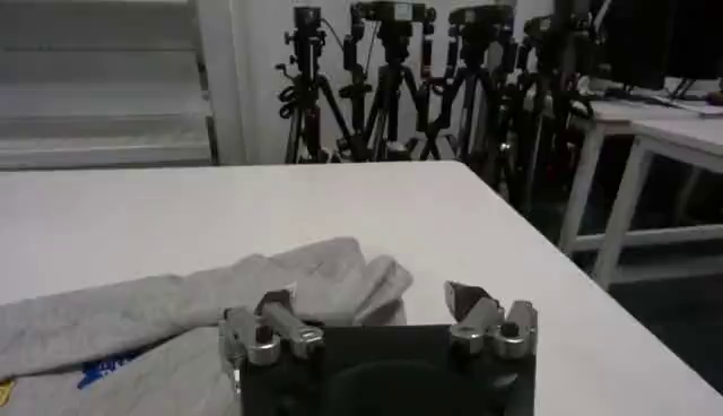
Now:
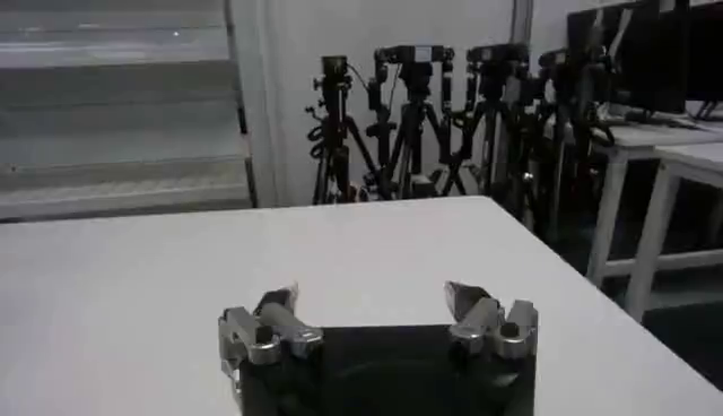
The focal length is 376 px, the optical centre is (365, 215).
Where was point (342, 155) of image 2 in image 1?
[314, 116]
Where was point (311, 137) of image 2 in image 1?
[282, 97]
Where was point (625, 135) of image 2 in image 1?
[603, 109]
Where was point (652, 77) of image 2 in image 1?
[635, 50]
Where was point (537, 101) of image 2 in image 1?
[518, 70]
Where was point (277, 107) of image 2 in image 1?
[247, 64]
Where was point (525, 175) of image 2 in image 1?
[503, 146]
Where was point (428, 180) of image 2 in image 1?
[404, 148]
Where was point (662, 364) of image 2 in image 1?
[631, 340]
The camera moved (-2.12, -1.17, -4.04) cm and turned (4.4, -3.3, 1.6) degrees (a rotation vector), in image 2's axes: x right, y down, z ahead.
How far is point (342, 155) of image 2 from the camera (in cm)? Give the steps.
In image 1: (314, 116)
Lens distortion: small
Without the rotation = (314, 116) rotated by (-4.4, 3.3, -1.6) degrees = (334, 148)
Shift in x = 334 - 342 = -8 px, too small to triangulate
Depth by eye ≈ 106.6 cm
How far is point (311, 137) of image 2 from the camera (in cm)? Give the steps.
In image 1: (282, 97)
Lens distortion: small
Without the rotation = (282, 97) rotated by (-4.4, 3.3, -1.6) degrees = (303, 131)
Shift in x = 303 - 311 = -8 px, too small to triangulate
Depth by eye ≈ 132.2 cm
